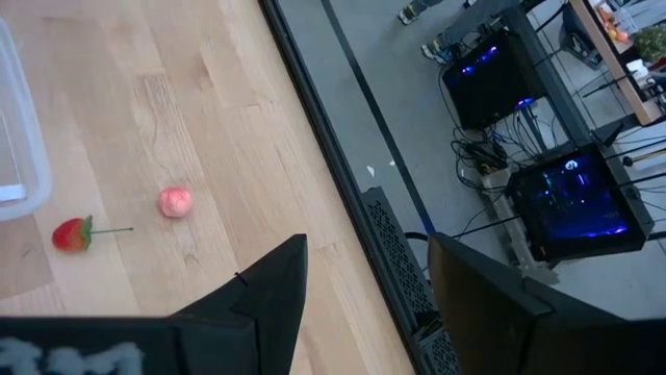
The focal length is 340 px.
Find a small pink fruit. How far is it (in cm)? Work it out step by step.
Pixel: (174, 201)
Edge pixels: (158, 202), (191, 202)
Size in the image = 191 − 158 = 33 px
True size ≈ 3.0 cm
Depth = focal length × true size ÷ size in the image = 340 × 3.0 ÷ 33 = 30.9 cm
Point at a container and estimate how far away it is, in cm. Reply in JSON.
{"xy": [26, 183], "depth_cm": 23.6}
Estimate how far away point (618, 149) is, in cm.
179.6
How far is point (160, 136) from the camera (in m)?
0.34
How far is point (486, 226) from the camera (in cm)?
205.3
